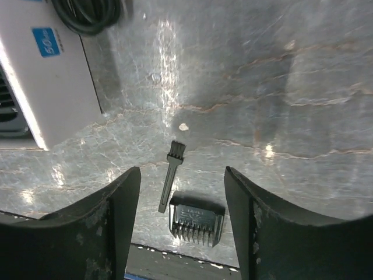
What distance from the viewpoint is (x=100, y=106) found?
0.602 ft

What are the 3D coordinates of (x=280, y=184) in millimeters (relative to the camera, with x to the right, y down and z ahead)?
(73, 34, 174)

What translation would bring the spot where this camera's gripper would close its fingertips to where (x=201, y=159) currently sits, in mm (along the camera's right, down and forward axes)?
(15, -6, 33)

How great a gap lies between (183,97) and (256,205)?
3.88 inches

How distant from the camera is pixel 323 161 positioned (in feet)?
0.517

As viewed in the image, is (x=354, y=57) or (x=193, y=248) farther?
(x=193, y=248)

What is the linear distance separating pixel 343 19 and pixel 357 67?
1.08 inches

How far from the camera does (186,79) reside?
0.511 feet

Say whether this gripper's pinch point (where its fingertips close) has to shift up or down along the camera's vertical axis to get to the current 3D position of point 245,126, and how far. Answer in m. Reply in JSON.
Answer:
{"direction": "up", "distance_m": 0.031}

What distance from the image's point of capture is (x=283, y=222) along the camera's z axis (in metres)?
0.063

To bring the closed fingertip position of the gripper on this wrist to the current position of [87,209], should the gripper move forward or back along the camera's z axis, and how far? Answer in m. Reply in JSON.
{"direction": "back", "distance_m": 0.067}

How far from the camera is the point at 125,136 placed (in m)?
0.191

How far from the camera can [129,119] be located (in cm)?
18.3

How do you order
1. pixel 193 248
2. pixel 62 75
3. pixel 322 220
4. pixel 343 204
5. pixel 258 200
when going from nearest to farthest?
pixel 322 220, pixel 258 200, pixel 62 75, pixel 343 204, pixel 193 248

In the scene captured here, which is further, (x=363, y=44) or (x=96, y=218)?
(x=363, y=44)

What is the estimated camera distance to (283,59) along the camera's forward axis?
0.136 m

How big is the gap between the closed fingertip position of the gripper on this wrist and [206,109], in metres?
0.047

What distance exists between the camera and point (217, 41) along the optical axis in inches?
5.51

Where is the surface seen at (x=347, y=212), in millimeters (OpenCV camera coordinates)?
(122, 54, 170)

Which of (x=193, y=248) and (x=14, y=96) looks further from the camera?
(x=193, y=248)

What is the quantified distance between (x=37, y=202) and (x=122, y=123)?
0.573ft

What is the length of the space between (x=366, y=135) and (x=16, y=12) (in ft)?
0.694

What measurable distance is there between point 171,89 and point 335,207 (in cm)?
15.1

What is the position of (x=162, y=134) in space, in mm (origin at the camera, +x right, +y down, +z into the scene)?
(-18, -5, 181)

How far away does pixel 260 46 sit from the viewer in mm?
135

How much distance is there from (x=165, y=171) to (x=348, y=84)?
0.144 m

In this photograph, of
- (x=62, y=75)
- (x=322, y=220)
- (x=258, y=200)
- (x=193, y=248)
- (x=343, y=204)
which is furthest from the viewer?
(x=193, y=248)
